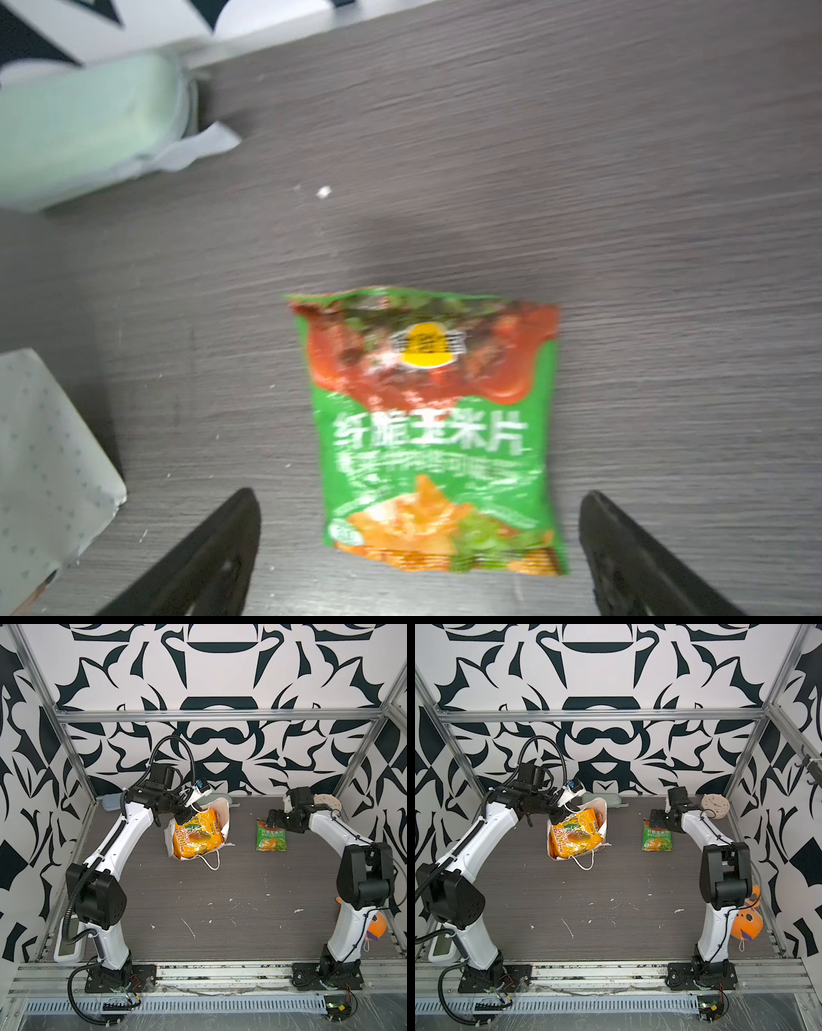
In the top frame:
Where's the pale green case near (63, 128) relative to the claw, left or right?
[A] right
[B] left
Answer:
B
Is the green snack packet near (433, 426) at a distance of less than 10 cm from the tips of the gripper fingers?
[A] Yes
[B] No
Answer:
A
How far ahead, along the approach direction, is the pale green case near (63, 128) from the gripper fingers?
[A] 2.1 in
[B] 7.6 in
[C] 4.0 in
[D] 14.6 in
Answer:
B
